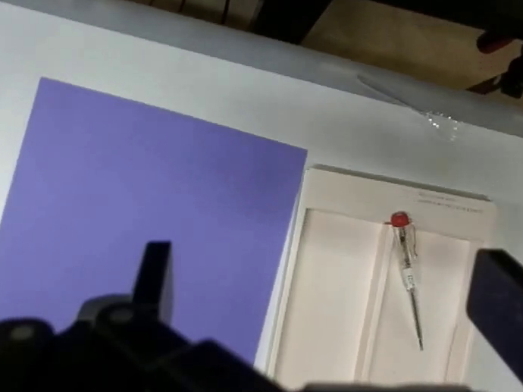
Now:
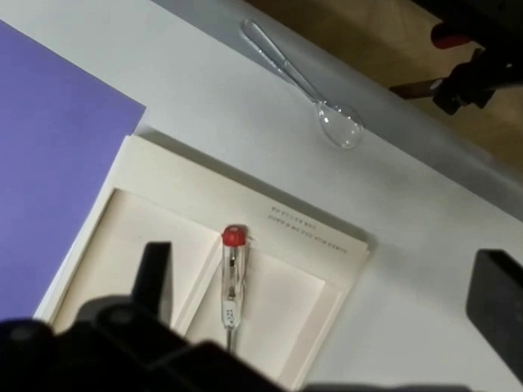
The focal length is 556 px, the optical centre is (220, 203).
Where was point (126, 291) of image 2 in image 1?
[328, 283]
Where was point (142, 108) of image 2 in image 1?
[304, 151]
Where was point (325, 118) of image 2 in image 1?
[434, 123]
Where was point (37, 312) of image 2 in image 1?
[268, 315]
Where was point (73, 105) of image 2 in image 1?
[259, 161]
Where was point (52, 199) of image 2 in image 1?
[261, 230]
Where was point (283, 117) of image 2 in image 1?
[404, 131]
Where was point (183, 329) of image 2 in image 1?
[377, 301]
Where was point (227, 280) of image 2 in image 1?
[401, 253]
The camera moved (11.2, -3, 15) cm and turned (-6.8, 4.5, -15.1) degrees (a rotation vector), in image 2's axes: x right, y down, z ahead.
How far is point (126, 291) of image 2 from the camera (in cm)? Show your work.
Match in image 1: (328, 283)
Lens distortion: small
With the camera's turn undone = (328, 283) rotated by (6.8, -4.5, 15.1) degrees = (267, 236)
Shift in x = 267 − 126 = 141 px
Pixels from centre = 267 − 220 = 47 px
Depth = (focal length × move right − pixels from centre × move ahead) / shift = (556 × 11.2 − 47 × 15) / 141 = (6227.2 − 705) / 141 = 5522.2 / 141 = 39.2 cm
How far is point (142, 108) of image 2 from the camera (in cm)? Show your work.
Match in image 1: (304, 151)
Lens distortion: small
With the camera's turn undone = (304, 151) rotated by (6.8, -4.5, 15.1) degrees = (281, 103)
Shift in x = 281 − 142 = 139 px
Pixels from centre = 281 − 220 = 61 px
Depth = (focal length × move right − pixels from centre × move ahead) / shift = (556 × 11.2 − 61 × 15) / 139 = (6227.2 − 915) / 139 = 5312.2 / 139 = 38.2 cm
